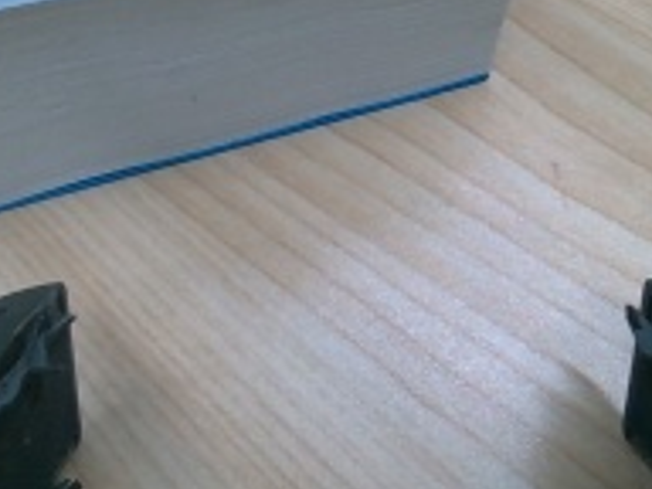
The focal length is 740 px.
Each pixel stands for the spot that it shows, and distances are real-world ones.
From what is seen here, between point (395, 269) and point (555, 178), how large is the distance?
1.32 inches

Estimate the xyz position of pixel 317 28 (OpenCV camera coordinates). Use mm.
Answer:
(-1, -33, 114)

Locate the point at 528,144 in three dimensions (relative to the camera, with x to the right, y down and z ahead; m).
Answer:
(0.035, -0.017, 0.130)

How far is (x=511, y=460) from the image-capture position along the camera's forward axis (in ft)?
0.331

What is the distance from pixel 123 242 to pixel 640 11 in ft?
0.359

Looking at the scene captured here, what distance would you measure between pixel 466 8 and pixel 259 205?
4.6cm

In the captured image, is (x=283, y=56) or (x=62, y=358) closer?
(x=62, y=358)

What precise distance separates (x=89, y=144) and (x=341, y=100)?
0.141ft

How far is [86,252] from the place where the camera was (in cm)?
11.4

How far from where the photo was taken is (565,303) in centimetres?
11.4

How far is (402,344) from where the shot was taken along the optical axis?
109 mm

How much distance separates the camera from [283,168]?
4.91 inches

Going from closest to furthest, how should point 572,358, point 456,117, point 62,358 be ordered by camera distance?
point 62,358 < point 572,358 < point 456,117

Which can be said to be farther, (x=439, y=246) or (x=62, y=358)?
(x=439, y=246)

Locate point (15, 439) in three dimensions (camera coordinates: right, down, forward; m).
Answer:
(-0.031, 0.019, 0.070)

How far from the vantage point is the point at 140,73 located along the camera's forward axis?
0.108m

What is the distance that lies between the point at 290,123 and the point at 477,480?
2.60 inches

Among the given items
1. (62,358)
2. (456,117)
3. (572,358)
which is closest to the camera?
(62,358)

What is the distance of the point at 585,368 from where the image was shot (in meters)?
0.109

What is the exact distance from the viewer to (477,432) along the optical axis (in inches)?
4.04

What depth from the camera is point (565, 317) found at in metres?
0.113
